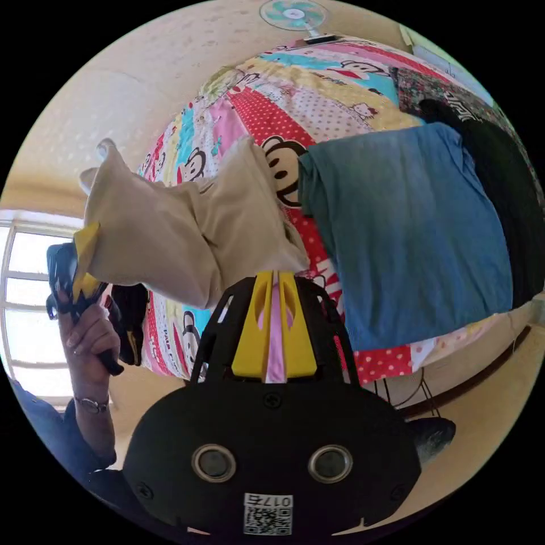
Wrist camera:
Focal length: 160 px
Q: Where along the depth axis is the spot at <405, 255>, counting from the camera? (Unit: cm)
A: 13.8 cm
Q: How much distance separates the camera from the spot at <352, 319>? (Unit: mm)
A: 161 mm
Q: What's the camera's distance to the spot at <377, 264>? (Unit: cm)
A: 15.3 cm
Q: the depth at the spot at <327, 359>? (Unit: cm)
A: 6.2 cm
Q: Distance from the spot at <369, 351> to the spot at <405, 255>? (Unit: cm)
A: 11.5 cm
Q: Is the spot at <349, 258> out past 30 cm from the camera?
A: no
